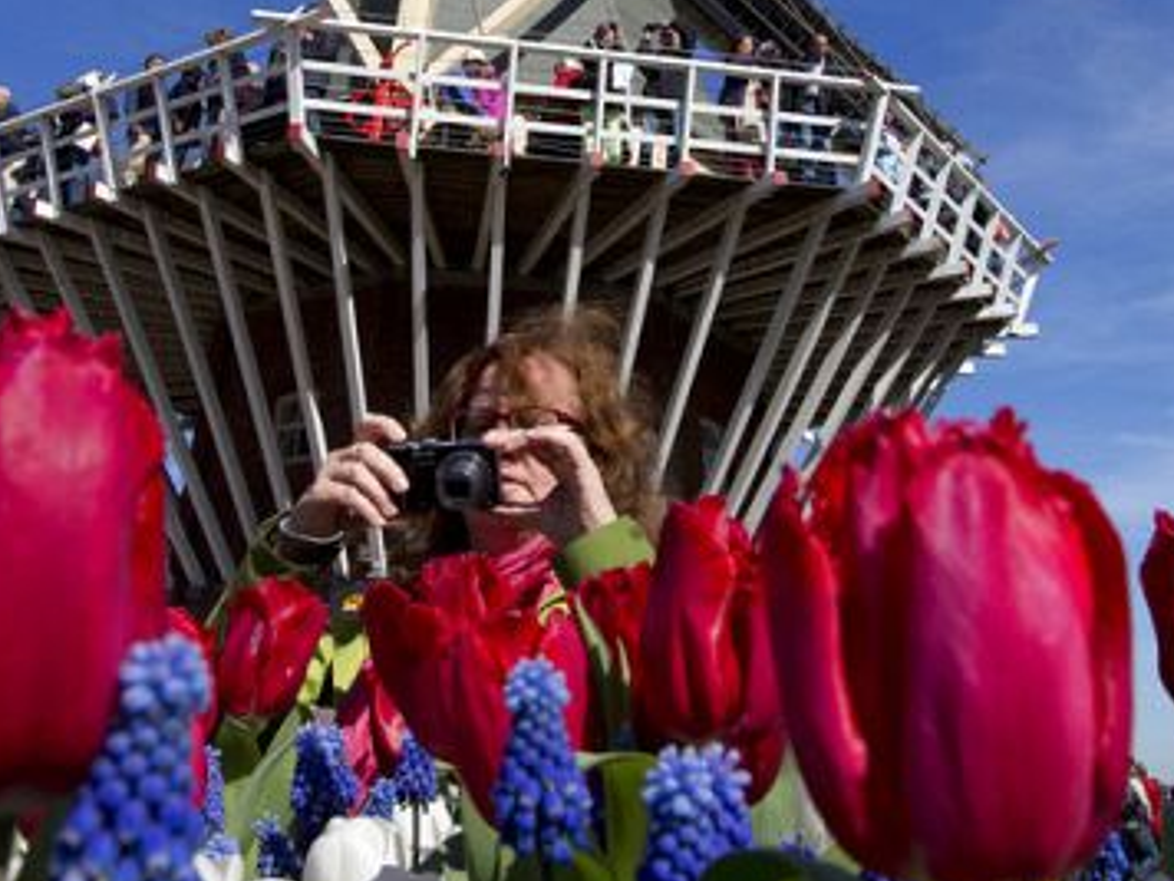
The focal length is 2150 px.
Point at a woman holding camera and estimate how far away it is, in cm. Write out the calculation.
Location: (529, 447)
Edge pixels: (252, 552), (644, 414)
Span in pixels = sqrt((644 - 252)^2 + (552 - 414)^2) = 416 px
Real span: about 50.0 cm
Distance from the camera = focal length * real span / span in pixels = 2150 * 50.0 / 416 = 258.4 cm
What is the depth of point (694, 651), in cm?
190.7
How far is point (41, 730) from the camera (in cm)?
168.3
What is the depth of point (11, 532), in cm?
168.6
